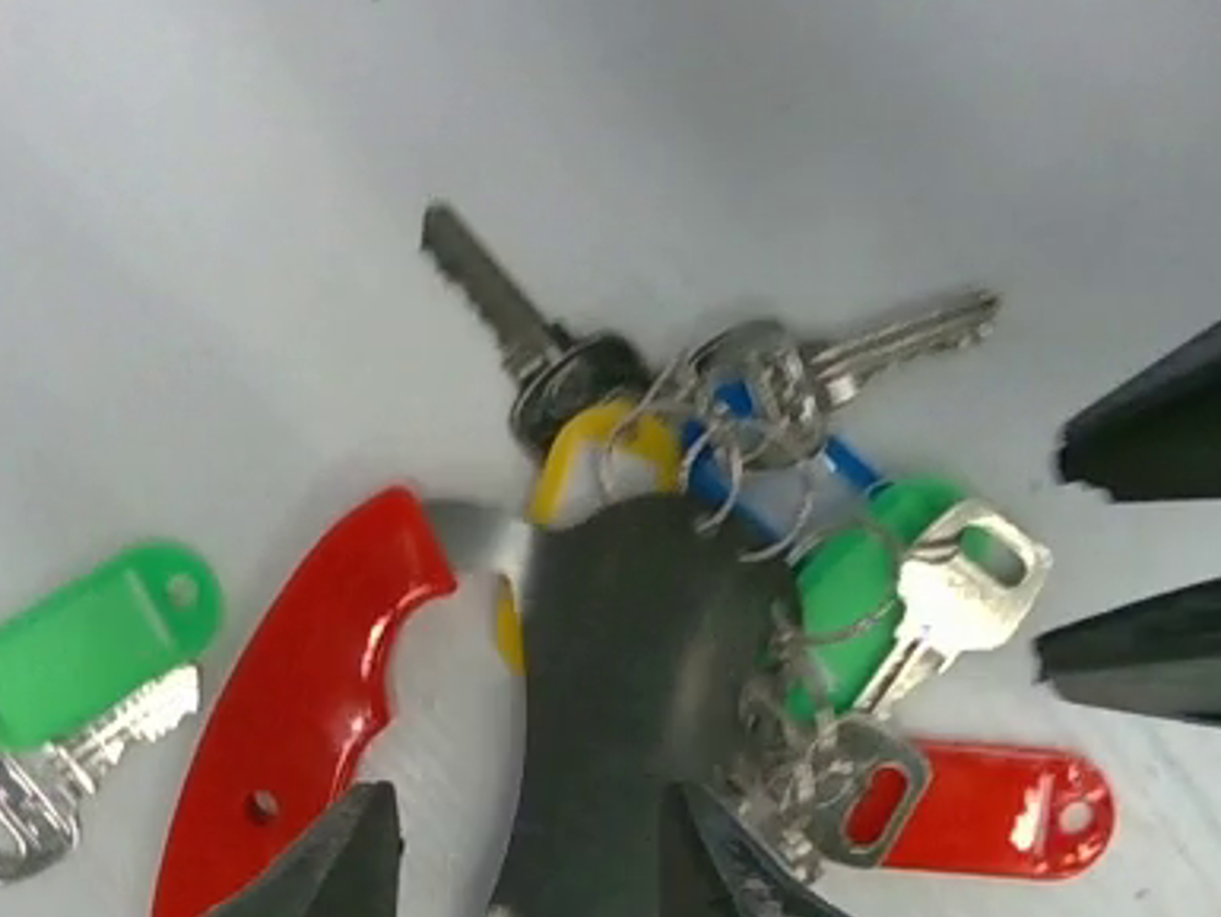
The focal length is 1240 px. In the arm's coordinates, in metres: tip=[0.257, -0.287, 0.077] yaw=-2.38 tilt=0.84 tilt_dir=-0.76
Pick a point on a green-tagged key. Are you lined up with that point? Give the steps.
Green-tagged key: pixel (851, 572)
Going straight down, the gripper lands at: (546, 746)
Error right in the image ≈ 0.050 m
Error up in the image ≈ 0.029 m
Image right, in the arm's axes = (cos(yaw), sin(yaw)) = (cos(-2.38), sin(-2.38)) = (-0.724, -0.690)
Image up, in the arm's axes = (-sin(yaw), cos(yaw)) = (0.690, -0.724)
Move = error right × image right + error up × image up = 0.050 × (-0.724, -0.690) + 0.029 × (0.690, -0.724) = (-0.016, -0.055) m
Goal = tip + move = (0.257, -0.287) + (-0.016, -0.055) = (0.241, -0.342) m
Length of the move = √((-0.016)² + (-0.055)²) = 0.057 m
Lined up (within 0.02 m)? 0.057 ≥ 0.02, so no
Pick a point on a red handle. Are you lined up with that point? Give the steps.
Red handle: pixel (293, 721)
Going straight down, the gripper lands at: (546, 746)
Error right in the image ≈ -0.043 m
Error up in the image ≈ 0.005 m
Image right, in the arm's axes = (cos(yaw), sin(yaw)) = (cos(-2.38), sin(-2.38)) = (-0.724, -0.690)
Image up, in the arm's axes = (-sin(yaw), cos(yaw)) = (0.690, -0.724)
Move = error right × image right + error up × image up = -0.043 × (-0.724, -0.690) + 0.005 × (0.690, -0.724) = (0.035, 0.026) m
Goal = tip + move = (0.257, -0.287) + (0.035, 0.026) = (0.292, -0.261) m
Length of the move = √(0.035² + 0.026²) = 0.044 m
Lined up (within 0.02 m)? 0.044 ≥ 0.02, so no
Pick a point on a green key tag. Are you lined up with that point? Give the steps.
Green key tag: pixel (137, 617)
Going straight down, the gripper lands at: (546, 746)
Error right in the image ≈ -0.068 m
Error up in the image ≈ 0.022 m
Image right, in the arm's axes = (cos(yaw), sin(yaw)) = (cos(-2.38), sin(-2.38)) = (-0.724, -0.690)
Image up, in the arm's axes = (-sin(yaw), cos(yaw)) = (0.690, -0.724)
Move = error right × image right + error up × image up = -0.068 × (-0.724, -0.690) + 0.022 × (0.690, -0.724) = (0.064, 0.031) m
Goal = tip + move = (0.257, -0.287) + (0.064, 0.031) = (0.321, -0.256) m
Length of the move = √(0.064² + 0.031²) = 0.071 m
Lined up (within 0.02 m)? 0.071 ≥ 0.02, so no
